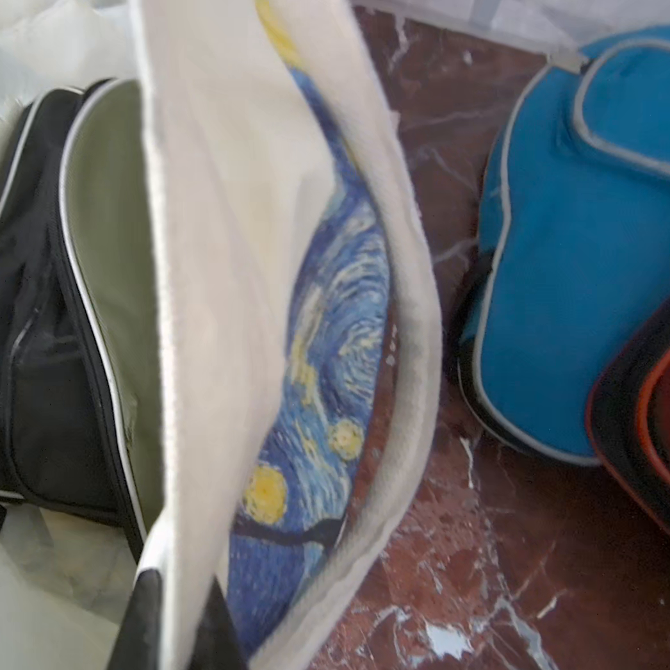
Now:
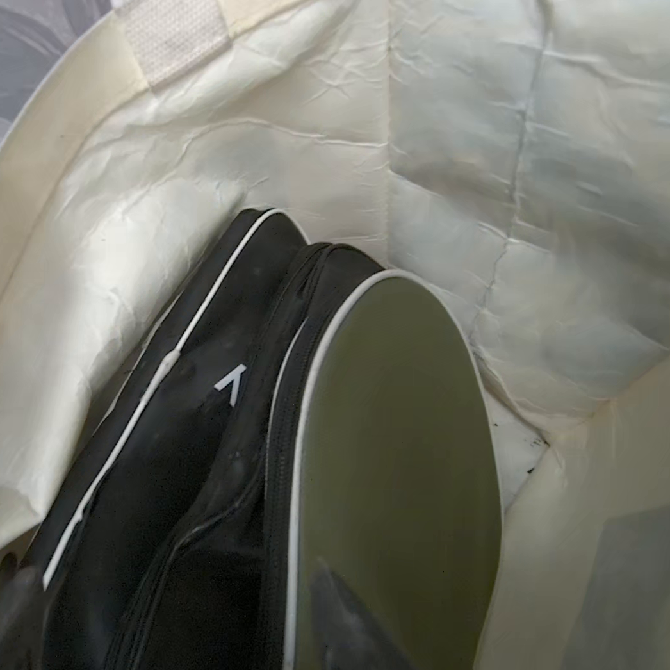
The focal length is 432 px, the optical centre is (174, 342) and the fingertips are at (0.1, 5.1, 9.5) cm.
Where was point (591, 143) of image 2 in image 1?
out of view
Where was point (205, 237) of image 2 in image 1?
out of view
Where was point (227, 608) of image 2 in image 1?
[67, 381]
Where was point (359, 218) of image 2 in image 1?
[115, 61]
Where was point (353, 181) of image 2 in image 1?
[82, 37]
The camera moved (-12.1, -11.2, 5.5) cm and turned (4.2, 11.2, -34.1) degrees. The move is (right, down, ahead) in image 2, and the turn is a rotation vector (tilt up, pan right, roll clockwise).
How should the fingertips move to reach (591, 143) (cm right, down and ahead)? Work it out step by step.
In image 1: out of view, so can't triangulate
Estimated depth ≈ 14.0 cm
Right of the camera ≈ 13.6 cm
Down from the camera ≈ -6.0 cm
Offset = (right, down, depth) − fingertips = (13.6, -6.0, 14.0) − (0.1, 5.1, 9.5) = (13.5, -11.1, 4.5) cm
Would closing now pinch that exact spot? no
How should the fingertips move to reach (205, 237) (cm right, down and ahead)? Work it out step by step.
In image 1: out of view, so can't triangulate
Estimated depth ≈ 22.7 cm
Right of the camera ≈ 1.7 cm
Down from the camera ≈ -5.1 cm
Offset = (right, down, depth) − fingertips = (1.7, -5.1, 22.7) − (0.1, 5.1, 9.5) = (1.6, -10.2, 13.2) cm
Would closing now pinch that exact spot? no
